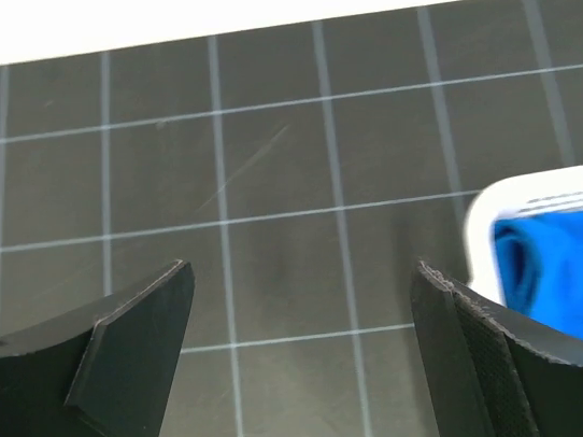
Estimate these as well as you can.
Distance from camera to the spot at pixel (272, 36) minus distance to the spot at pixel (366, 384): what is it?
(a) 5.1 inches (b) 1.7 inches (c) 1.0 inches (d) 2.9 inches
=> d
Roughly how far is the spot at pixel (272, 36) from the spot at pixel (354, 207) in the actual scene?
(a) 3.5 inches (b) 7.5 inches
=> b
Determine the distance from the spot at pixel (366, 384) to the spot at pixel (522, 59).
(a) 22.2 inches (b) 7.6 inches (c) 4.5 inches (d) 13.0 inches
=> d
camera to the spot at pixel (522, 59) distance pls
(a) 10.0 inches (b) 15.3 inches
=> b
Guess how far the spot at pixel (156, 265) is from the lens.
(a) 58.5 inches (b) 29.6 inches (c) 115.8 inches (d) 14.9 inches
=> d
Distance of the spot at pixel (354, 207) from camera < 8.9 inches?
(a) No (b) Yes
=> a
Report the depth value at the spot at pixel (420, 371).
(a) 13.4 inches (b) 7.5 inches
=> a
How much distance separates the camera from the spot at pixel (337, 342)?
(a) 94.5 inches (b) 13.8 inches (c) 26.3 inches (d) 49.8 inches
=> b
